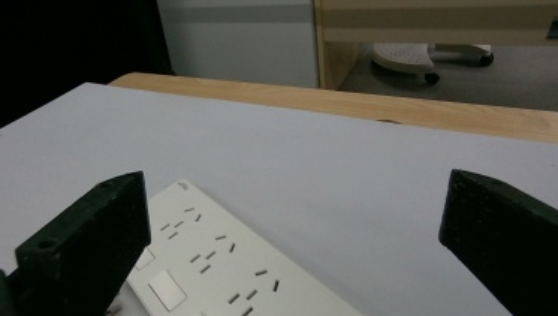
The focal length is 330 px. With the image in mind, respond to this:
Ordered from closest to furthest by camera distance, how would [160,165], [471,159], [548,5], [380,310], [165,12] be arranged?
[380,310] → [471,159] → [160,165] → [548,5] → [165,12]

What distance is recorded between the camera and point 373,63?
1.932 meters

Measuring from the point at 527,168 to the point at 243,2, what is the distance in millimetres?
1408

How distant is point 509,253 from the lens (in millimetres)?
76

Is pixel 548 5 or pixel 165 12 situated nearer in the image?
pixel 548 5

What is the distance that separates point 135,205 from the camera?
3.33 inches

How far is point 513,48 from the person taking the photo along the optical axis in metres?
1.839

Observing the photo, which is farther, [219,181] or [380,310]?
[219,181]

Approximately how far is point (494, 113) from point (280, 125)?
0.251 meters

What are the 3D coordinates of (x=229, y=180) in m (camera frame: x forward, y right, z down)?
(0.324, -0.050, 0.022)

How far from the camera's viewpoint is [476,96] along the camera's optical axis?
1.507 m

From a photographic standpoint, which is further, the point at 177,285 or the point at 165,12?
the point at 165,12

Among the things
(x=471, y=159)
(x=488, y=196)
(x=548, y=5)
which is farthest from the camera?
(x=548, y=5)

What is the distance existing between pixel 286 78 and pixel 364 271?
4.755 feet

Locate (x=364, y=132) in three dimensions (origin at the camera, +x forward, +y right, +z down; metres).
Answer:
(0.359, 0.092, -0.028)

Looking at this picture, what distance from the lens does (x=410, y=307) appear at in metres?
0.204

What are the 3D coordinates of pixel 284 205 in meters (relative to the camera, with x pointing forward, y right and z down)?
(0.287, 0.005, 0.042)

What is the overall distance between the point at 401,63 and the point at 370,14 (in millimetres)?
458

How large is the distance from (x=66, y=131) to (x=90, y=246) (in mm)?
480

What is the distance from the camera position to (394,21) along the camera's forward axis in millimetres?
1306

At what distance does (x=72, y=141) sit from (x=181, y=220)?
28.3 centimetres

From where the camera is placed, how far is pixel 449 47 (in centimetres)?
181.9

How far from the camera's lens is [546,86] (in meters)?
1.498
